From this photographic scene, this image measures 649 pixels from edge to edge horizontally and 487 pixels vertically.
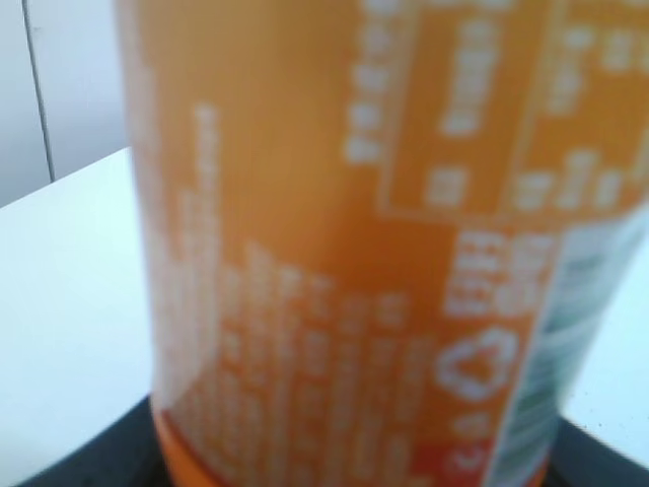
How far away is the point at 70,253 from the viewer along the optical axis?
0.274 m

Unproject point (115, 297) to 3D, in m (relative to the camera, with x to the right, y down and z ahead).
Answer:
(-0.101, 0.034, 0.242)

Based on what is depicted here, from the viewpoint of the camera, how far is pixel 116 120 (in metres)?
0.462

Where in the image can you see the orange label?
(345, 244)

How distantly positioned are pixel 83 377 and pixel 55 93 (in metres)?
0.284

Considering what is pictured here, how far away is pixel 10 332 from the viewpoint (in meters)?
0.217

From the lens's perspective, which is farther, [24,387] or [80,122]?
[80,122]

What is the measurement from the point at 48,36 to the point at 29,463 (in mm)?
329

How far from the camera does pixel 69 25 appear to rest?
39.5 centimetres

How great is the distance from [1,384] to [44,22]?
0.292 metres

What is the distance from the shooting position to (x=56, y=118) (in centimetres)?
40.0

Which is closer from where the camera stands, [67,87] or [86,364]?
[86,364]

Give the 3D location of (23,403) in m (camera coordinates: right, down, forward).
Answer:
(-0.110, 0.064, 0.184)

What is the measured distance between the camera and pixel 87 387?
0.192 m

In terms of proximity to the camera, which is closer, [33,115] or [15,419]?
[15,419]

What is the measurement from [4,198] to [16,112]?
0.064 meters

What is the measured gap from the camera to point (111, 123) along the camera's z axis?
458 mm

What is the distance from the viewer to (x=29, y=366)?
20.0 cm
